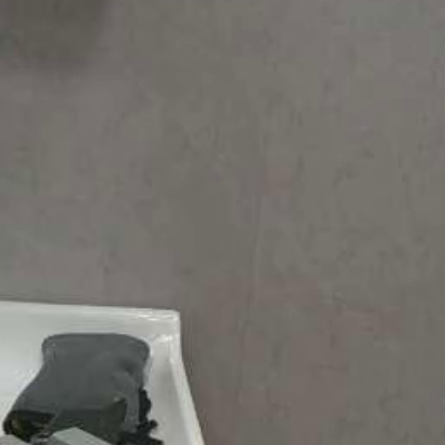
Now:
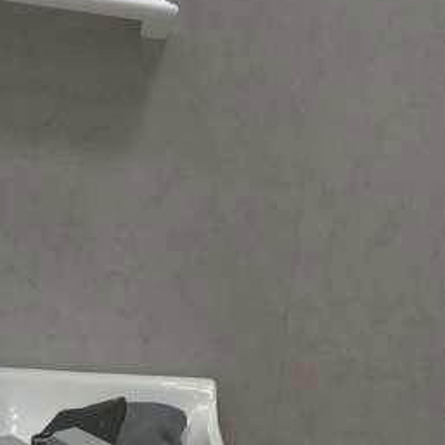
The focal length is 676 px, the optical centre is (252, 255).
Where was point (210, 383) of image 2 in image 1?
[173, 314]
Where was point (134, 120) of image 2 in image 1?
[91, 37]
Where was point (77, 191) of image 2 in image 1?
[31, 113]
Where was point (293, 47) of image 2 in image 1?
out of view
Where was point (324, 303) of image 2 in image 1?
[292, 234]
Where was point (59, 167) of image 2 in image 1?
[12, 87]
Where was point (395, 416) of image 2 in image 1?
[364, 349]
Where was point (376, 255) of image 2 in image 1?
[346, 184]
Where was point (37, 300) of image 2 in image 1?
out of view
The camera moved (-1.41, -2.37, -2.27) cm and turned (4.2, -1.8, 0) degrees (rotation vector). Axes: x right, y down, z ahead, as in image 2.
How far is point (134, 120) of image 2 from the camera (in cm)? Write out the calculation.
In image 1: (91, 37)
Lens distortion: small
Corrected for the turn = (91, 37) rotated by (-4.2, 1.8, 0) degrees = (116, 92)
Disparity in y = 92 - 120 = -28 px
Pixels from centre = 92 - 255 = -163 px
Depth = (focal length * move down - pixels from centre * move ahead) / disparity = (676 * (-2.37) - (-163) * (-2.27)) / (-28) = (-1602.12 - 370.01) / (-28) = -1972.13 / (-28) = 70.4 cm
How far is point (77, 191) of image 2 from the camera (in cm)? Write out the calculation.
In image 1: (31, 113)
Lens distortion: small
Corrected for the turn = (31, 113) rotated by (-4.2, 1.8, 0) degrees = (57, 165)
Disparity in y = 165 - 191 = -26 px
Pixels from centre = 165 - 255 = -90 px
Depth = (focal length * move down - pixels from centre * move ahead) / disparity = (676 * (-2.37) - (-90) * (-2.27)) / (-26) = (-1602.12 - 204.3) / (-26) = -1806.42 / (-26) = 69.5 cm
